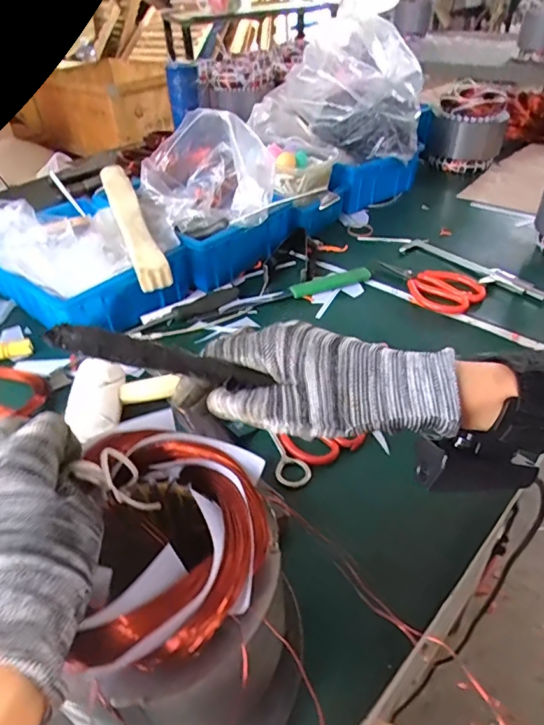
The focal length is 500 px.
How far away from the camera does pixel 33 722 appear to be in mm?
177

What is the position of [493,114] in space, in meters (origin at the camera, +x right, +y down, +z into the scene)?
(0.429, -0.479, 0.976)

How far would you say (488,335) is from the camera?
0.632 metres

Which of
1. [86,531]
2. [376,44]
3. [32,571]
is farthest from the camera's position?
[376,44]

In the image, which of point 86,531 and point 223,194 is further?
point 223,194

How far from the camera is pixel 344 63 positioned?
33.09 inches

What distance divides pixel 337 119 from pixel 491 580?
1005 millimetres

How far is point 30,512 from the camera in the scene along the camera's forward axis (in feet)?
0.696

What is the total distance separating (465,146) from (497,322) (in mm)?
543

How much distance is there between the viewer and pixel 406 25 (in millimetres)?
1915

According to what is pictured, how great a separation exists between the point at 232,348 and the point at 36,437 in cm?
11.2

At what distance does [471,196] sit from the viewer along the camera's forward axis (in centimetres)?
98.3

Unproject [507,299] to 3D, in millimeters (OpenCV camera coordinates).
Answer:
(318, -86, 681)

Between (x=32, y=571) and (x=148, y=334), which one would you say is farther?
(x=148, y=334)

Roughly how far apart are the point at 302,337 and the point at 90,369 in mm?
336

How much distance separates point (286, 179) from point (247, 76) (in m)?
0.455

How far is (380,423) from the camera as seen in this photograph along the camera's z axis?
0.875ft

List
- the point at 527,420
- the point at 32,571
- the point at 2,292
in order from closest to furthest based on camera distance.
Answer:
the point at 32,571
the point at 527,420
the point at 2,292

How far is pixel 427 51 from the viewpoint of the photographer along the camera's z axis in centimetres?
193.3

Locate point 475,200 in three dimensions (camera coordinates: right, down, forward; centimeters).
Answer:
(39.4, -31.4, 97.6)

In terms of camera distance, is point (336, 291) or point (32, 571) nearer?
point (32, 571)

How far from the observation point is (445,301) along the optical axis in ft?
2.249

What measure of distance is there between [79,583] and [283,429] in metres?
0.123
